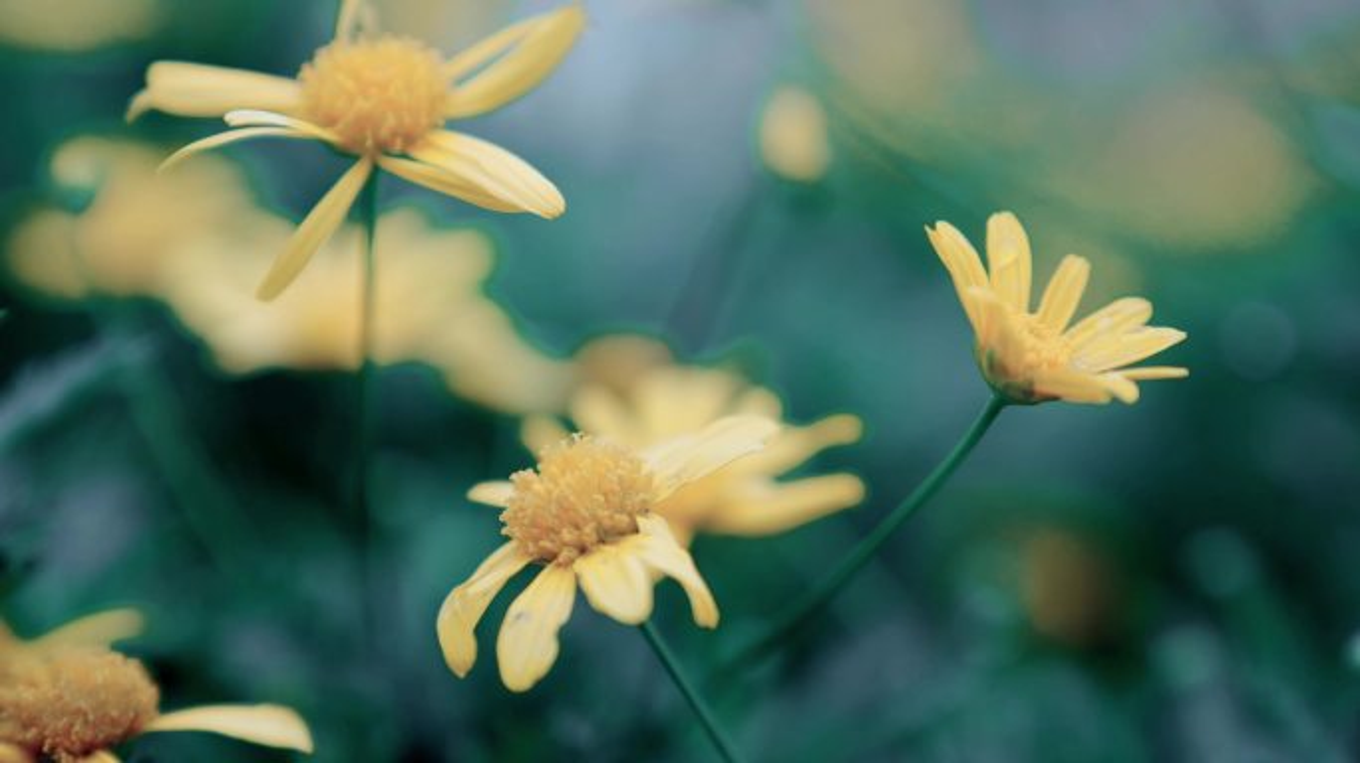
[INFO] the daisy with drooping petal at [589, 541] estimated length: 0.042 m
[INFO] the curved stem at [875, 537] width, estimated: 0.002 m
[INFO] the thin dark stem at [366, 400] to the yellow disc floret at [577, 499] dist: 0.036 m
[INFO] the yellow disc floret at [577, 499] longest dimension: 0.016 m
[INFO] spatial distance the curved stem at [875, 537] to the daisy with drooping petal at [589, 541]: 0.030 m
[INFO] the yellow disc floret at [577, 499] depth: 0.203 m
